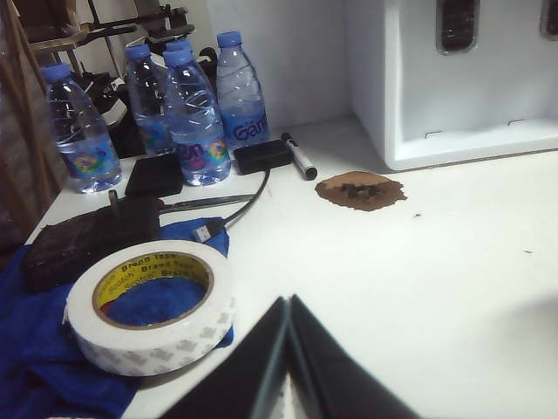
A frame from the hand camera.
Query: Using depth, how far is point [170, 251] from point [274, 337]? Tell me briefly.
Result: The distance of point [170, 251] from point [274, 337] is about 255 millimeters.
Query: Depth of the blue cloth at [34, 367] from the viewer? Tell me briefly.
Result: The camera sees the blue cloth at [34, 367] at a depth of 248 millimeters.
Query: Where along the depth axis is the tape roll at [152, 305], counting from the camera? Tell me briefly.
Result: Along the camera's viewing axis, the tape roll at [152, 305] is 291 millimeters out.
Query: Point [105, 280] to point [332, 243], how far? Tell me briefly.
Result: The estimated distance from point [332, 243] to point [105, 280] is 195 millimeters.
